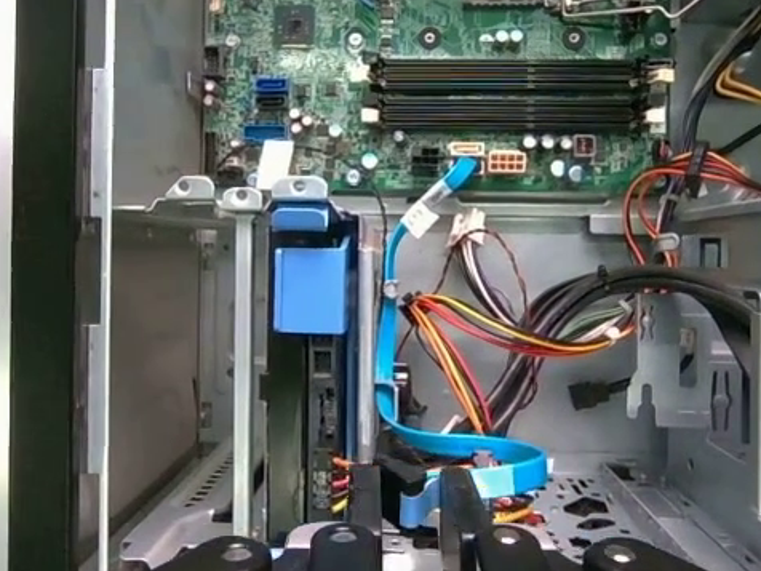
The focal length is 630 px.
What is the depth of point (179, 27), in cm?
30.5
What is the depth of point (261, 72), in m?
0.337
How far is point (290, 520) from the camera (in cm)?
19.7
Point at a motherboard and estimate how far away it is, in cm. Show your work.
Position in the image: (394, 34)
Edge pixels: (207, 26), (670, 26)
Size in pixels = 670 − 207 = 463 px
Real size ≈ 24.3 cm
Depth = focal length × real size ÷ size in pixels = 630 × 24.3 ÷ 463 = 33.1 cm
